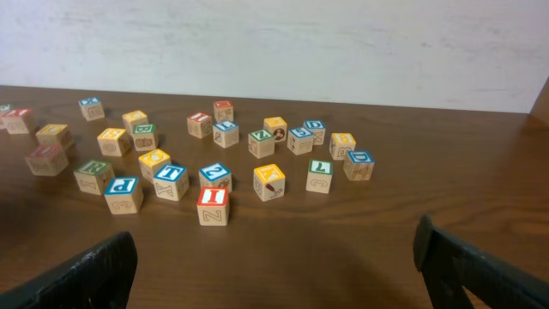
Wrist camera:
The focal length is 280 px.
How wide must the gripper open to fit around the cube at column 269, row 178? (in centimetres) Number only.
4.0
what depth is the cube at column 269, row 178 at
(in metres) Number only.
0.329
